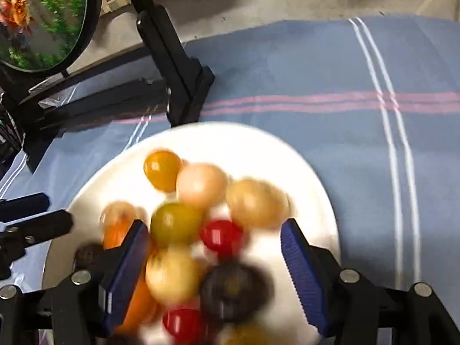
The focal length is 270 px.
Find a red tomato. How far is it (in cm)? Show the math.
Location: (225, 238)
Edge pixels: (207, 222), (239, 251)
Size in the image = √((239 - 207)² + (251 - 222)²) = 43 px
Actual size ≈ 3.0 cm
Distance = focal length × actual size / size in the image = 270 × 3.0 / 43 = 18.8 cm
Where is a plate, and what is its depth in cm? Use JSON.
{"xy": [246, 152], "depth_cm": 22.5}
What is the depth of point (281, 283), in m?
0.157
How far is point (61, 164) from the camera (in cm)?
37.9
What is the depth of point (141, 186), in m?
0.265
